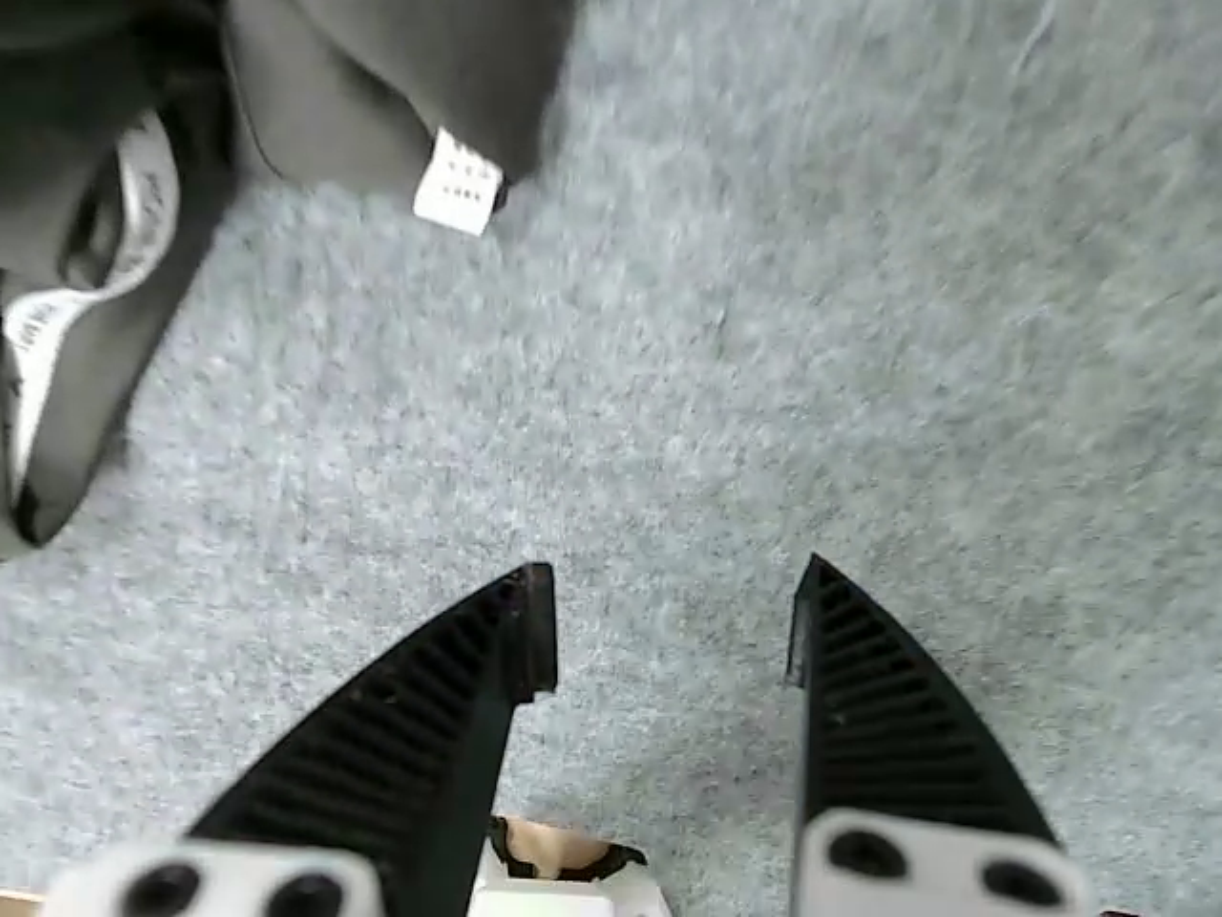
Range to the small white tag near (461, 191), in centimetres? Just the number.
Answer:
15.1
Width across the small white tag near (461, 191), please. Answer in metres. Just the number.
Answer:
0.014
